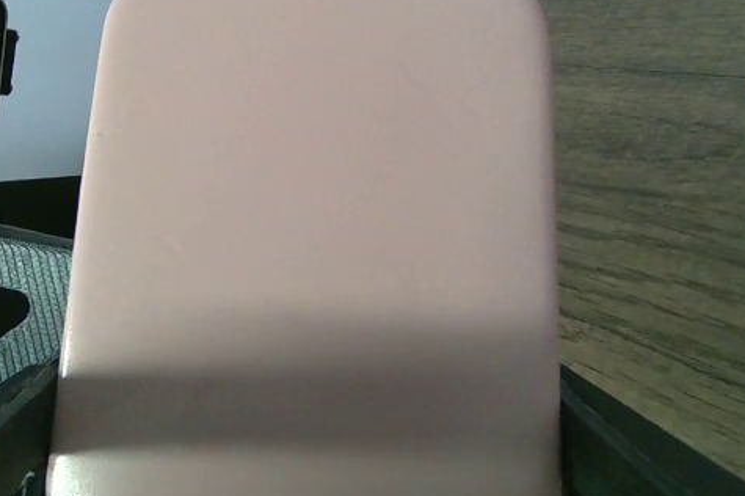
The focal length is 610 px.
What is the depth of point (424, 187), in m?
0.085
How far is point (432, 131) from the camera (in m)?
0.087
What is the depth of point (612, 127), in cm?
23.0
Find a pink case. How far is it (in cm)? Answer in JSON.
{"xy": [311, 347], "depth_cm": 8.2}
